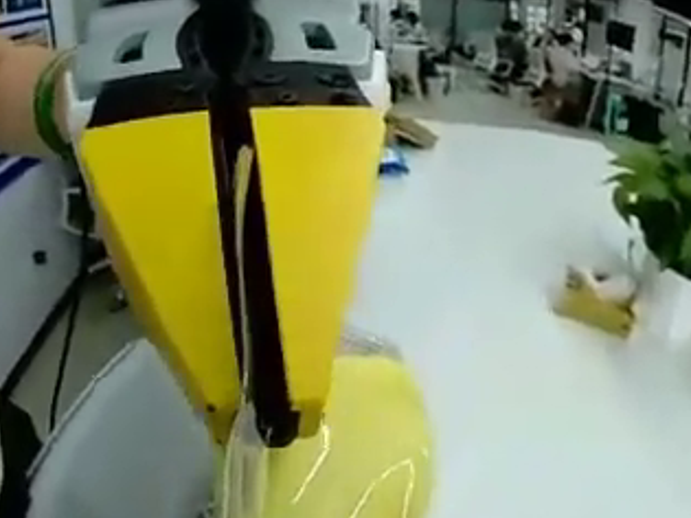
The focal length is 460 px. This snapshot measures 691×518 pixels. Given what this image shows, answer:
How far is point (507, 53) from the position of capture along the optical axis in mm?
5534

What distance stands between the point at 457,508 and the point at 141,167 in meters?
0.457

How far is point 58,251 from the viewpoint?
187.0cm

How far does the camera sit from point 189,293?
59 millimetres

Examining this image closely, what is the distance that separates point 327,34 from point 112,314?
2.074 m

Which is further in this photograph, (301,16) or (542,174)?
(542,174)

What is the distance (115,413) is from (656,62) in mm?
6503

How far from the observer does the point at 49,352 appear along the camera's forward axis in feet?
5.588

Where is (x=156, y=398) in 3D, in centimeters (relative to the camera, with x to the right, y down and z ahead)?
(-17.9, 12.9, 39.9)

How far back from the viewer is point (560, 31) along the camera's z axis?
199.16 inches

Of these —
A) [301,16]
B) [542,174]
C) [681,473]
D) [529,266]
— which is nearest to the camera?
[301,16]

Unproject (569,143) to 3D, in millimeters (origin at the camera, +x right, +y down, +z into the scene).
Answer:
(879, -480, 1643)

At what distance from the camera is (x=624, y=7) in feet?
14.624

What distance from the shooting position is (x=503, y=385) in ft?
1.844

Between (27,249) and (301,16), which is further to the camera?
(27,249)

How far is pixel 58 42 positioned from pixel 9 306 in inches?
49.76

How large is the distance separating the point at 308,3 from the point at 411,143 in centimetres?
132.4

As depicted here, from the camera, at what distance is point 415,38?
5561mm

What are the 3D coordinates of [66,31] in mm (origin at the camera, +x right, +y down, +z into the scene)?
(-1310, -1188, 1782)

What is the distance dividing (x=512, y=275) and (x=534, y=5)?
19.466ft

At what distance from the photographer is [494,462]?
460mm

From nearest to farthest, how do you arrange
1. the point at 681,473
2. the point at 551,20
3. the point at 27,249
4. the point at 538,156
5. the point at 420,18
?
the point at 681,473, the point at 538,156, the point at 27,249, the point at 551,20, the point at 420,18

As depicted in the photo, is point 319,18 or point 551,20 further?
point 551,20
